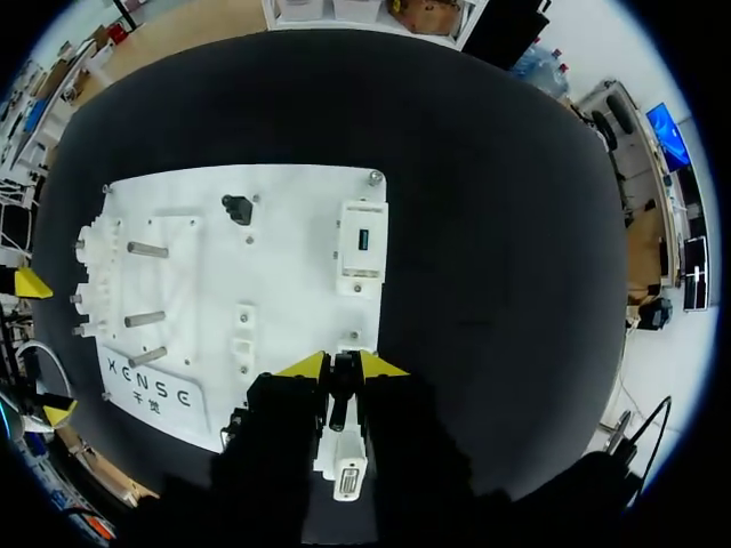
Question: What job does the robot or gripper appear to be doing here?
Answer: It seems to be handling a small black part at a white board fitted with connectors and pegs.

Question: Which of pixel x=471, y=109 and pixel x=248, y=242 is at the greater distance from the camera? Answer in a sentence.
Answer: It would be pixel x=471, y=109.

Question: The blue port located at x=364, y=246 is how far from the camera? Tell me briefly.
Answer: Around 14.1 cm.

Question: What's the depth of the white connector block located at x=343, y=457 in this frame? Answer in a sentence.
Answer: The white connector block located at x=343, y=457 sits about 10.3 cm away.

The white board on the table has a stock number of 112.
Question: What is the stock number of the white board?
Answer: Its stock number is 112.

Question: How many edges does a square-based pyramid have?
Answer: Eight edges

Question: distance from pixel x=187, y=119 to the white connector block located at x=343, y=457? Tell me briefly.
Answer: Roughly 30.8 cm.

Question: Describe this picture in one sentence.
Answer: A wide-angle view looks down on a dark table with a white board of pegs and connector fixtures, a gripper with yellow-marked fingers in front, and a cluttered room around the edges.

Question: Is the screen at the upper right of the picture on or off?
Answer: It is on and glowing blue.

